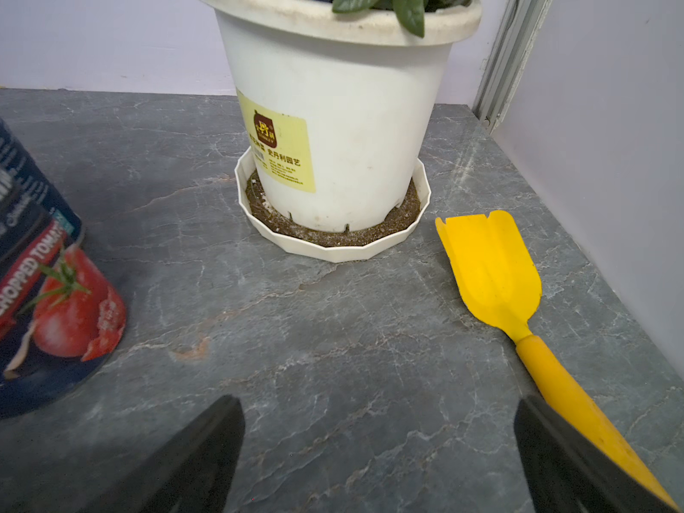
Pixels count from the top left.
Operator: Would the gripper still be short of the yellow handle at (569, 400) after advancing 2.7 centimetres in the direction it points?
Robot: yes
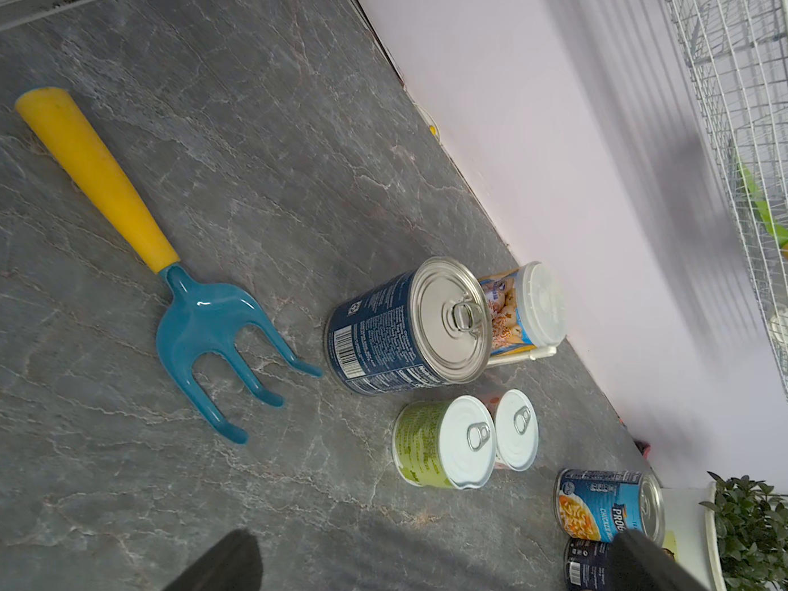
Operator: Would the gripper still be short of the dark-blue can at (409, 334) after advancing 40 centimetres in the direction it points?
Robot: no
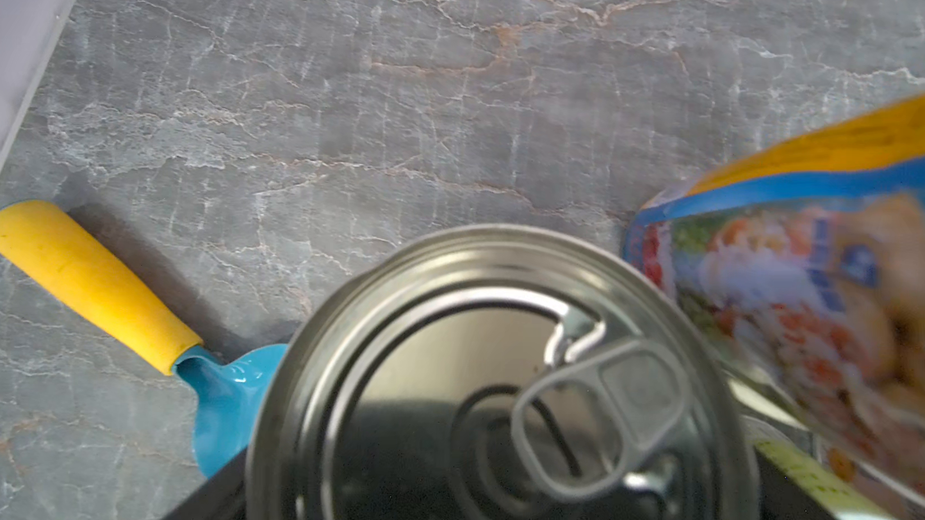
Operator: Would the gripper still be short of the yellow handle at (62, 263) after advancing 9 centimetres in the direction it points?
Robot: no
